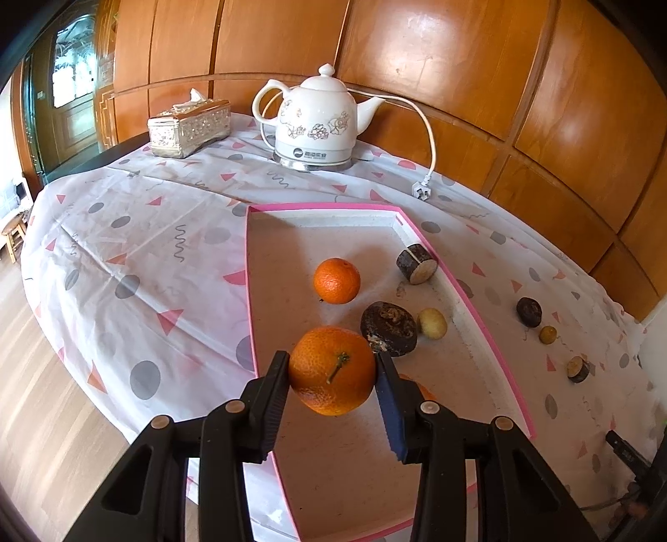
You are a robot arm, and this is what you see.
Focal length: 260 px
[INFO] distance from camera to the pink-rimmed tray at column 480, row 321: 19.8 cm.
[INFO] range to the orange at column 332, row 369: 9.5 cm.
[INFO] line length the pink-rimmed tray at column 480, row 321 to the orange at column 332, row 369: 16.7 cm.
[INFO] the point at column 120, row 212 distance from the point at column 382, row 274: 36.8 cm.
[INFO] the point at column 382, row 274 observed depth: 25.3 cm.
[INFO] the point at column 120, row 212 depth value: 26.3 cm.
[INFO] depth at the point at column 441, row 164: 44.6 cm.
[INFO] camera-to-point at column 270, row 271 distance: 22.9 cm.
